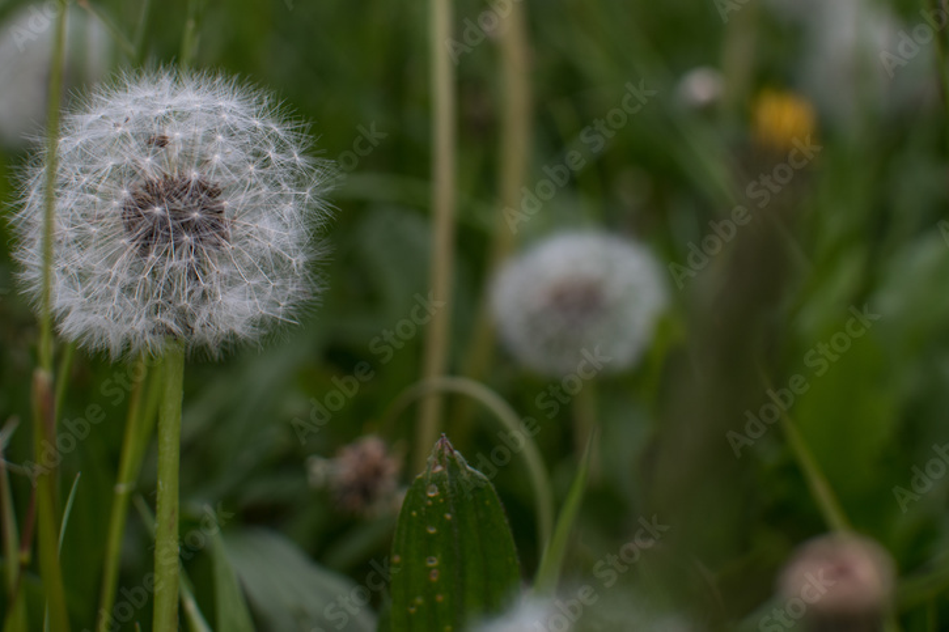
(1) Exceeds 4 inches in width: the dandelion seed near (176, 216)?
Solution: no
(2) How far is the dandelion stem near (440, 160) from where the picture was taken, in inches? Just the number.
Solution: 12.7
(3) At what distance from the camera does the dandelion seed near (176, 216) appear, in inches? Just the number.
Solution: 8.6
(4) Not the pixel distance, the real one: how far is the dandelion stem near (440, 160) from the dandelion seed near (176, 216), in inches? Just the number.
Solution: 4.3
